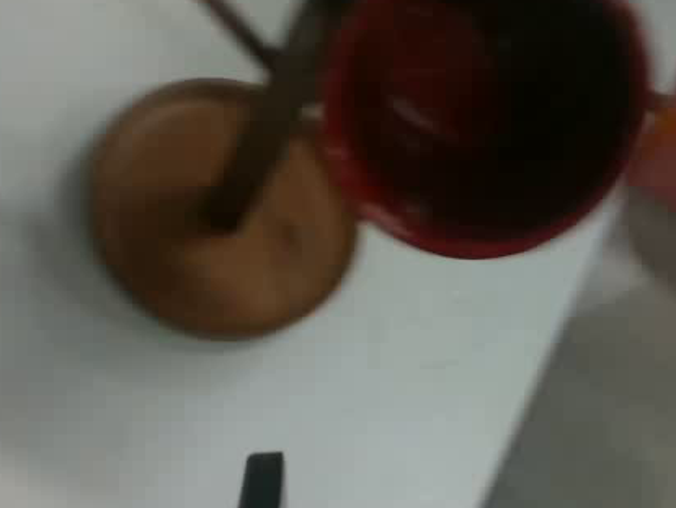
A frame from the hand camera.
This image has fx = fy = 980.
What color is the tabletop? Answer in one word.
White

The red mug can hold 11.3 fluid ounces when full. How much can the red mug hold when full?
The red mug can hold 11.3 fluid ounces.

camera to the spot at pixel <242, 164> longer than camera to the spot at pixel <642, 376>? True or false?
False.

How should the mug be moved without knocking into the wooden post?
Hold it firmly and move it slowly, keeping its rim clear of the post.

For this image, is the camera closer to the spot at pixel <23, 481> or not, when compared with the spot at pixel <604, 376>? True or false?
True.

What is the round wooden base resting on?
a white surface

Which sits closer to the camera, the wooden mug tree seen at <219, 218> or the red mug seen at <485, 92>, in this frame?
The red mug.

